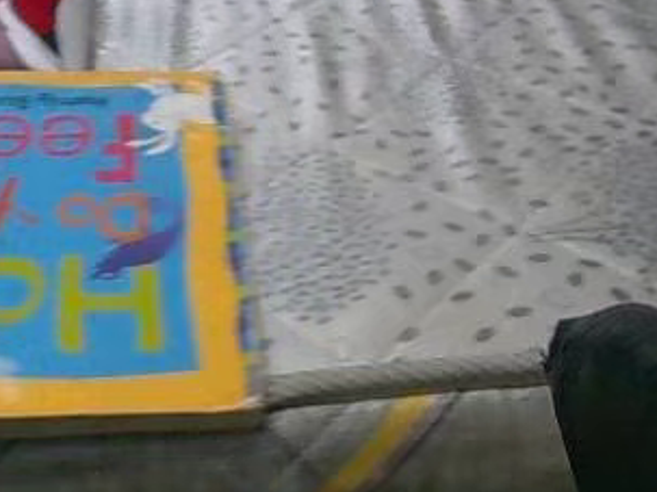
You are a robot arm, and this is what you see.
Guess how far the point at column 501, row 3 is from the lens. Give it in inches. 21
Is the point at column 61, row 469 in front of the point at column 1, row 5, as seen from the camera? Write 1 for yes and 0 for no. 1
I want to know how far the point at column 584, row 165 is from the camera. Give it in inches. 17
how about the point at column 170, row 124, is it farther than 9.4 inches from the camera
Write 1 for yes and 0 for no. 1
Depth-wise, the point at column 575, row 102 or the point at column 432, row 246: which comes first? point at column 432, row 246
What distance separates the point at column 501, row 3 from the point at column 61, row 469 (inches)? 15
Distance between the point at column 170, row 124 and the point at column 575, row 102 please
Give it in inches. 8
